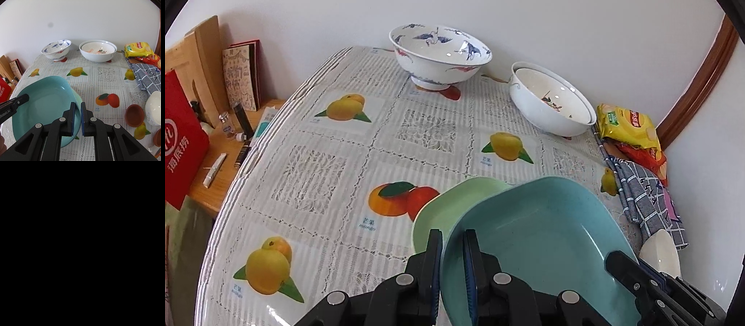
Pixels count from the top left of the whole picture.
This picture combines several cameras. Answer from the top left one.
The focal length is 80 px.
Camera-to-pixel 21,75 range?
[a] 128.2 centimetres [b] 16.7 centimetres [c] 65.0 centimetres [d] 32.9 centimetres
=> [c] 65.0 centimetres
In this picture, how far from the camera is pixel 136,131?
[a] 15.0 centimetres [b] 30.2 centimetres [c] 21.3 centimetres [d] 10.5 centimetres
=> [a] 15.0 centimetres
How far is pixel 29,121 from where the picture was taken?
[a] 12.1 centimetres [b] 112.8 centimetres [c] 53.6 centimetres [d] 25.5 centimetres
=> [a] 12.1 centimetres
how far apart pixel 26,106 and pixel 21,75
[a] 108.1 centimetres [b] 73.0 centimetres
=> [b] 73.0 centimetres
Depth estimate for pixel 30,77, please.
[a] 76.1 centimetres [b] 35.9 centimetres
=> [b] 35.9 centimetres
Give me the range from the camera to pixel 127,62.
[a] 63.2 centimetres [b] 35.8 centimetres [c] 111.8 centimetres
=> [b] 35.8 centimetres
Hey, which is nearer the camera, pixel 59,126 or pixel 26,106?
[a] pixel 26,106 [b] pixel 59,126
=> [b] pixel 59,126
